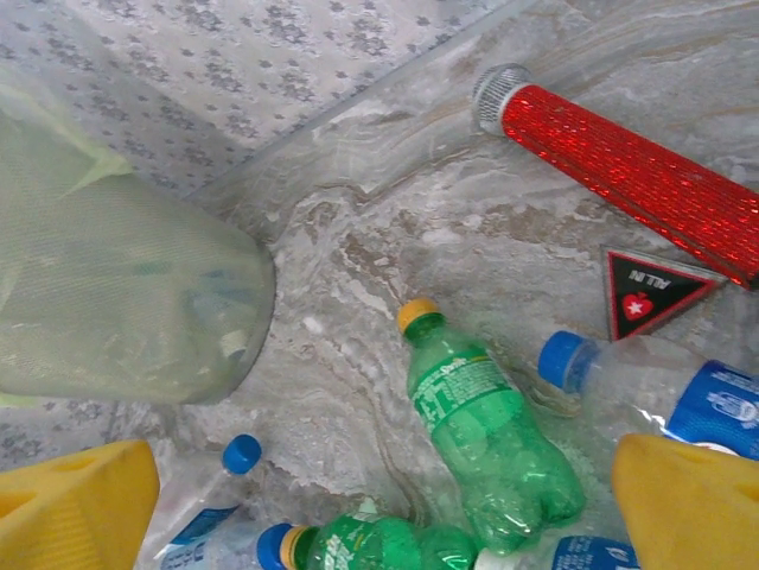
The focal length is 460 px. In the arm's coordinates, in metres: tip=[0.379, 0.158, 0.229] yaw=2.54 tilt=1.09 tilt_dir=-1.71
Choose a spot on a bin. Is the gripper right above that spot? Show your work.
Bin: at (108, 297)
Spot straight below the gripper: (654, 493)
Error right in the image ≈ -0.327 m
Error up in the image ≈ 0.158 m
Image right, in the arm's axes = (cos(yaw), sin(yaw)) = (cos(2.54), sin(2.54)) = (-0.824, 0.566)
Image up, in the arm's axes = (-sin(yaw), cos(yaw)) = (-0.566, -0.824)
Move = error right × image right + error up × image up = -0.327 × (-0.824, 0.566) + 0.158 × (-0.566, -0.824) = (0.180, -0.315) m
Goal = tip + move = (0.379, 0.158) + (0.180, -0.315) = (0.559, -0.157) m
Length of the move = √(0.180² + (-0.315)²) = 0.363 m
Lined up (within 0.02 m)? 0.363 ≥ 0.02, so no
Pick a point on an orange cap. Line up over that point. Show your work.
Orange cap: at (416, 314)
Spot straight below the gripper: (654, 493)
Error right in the image ≈ -0.106 m
Error up in the image ≈ 0.116 m
Image right, in the arm's axes = (cos(yaw), sin(yaw)) = (cos(2.54), sin(2.54)) = (-0.824, 0.566)
Image up, in the arm's axes = (-sin(yaw), cos(yaw)) = (-0.566, -0.824)
Move = error right × image right + error up × image up = -0.106 × (-0.824, 0.566) + 0.116 × (-0.566, -0.824) = (0.022, -0.156) m
Goal = tip + move = (0.379, 0.158) + (0.022, -0.156) = (0.401, 0.002) m
Length of the move = √(0.022² + (-0.156)²) = 0.158 m
Lined up before moving (within 0.02 m)? 0.158 ≥ 0.02, so no
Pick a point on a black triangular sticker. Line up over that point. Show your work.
Black triangular sticker: at (646, 290)
Spot straight below the gripper: (654, 493)
Error right in the image ≈ 0.026 m
Error up in the image ≈ 0.104 m
Image right, in the arm's axes = (cos(yaw), sin(yaw)) = (cos(2.54), sin(2.54)) = (-0.824, 0.566)
Image up, in the arm's axes = (-sin(yaw), cos(yaw)) = (-0.566, -0.824)
Move = error right × image right + error up × image up = 0.026 × (-0.824, 0.566) + 0.104 × (-0.566, -0.824) = (-0.080, -0.071) m
Goal = tip + move = (0.379, 0.158) + (-0.080, -0.071) = (0.299, 0.087) m
Length of the move = √((-0.080)² + (-0.071)²) = 0.107 m
Lined up before moving (within 0.02 m)? 0.107 ≥ 0.02, so no
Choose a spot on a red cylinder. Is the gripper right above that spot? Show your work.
Red cylinder: at (629, 166)
Spot straight below the gripper: (654, 493)
Error right in the image ≈ 0.040 m, ignoring height (the point only appears left of the landing spot because of the viewpoint)
Error up in the image ≈ 0.162 m
Image right, in the arm's axes = (cos(yaw), sin(yaw)) = (cos(2.54), sin(2.54)) = (-0.824, 0.566)
Image up, in the arm's axes = (-sin(yaw), cos(yaw)) = (-0.566, -0.824)
Move = error right × image right + error up × image up = 0.040 × (-0.824, 0.566) + 0.162 × (-0.566, -0.824) = (-0.125, -0.111) m
Goal = tip + move = (0.379, 0.158) + (-0.125, -0.111) = (0.254, 0.047) m
Length of the move = √((-0.125)² + (-0.111)²) = 0.167 m
Lined up (within 0.02 m)? 0.167 ≥ 0.02, so no
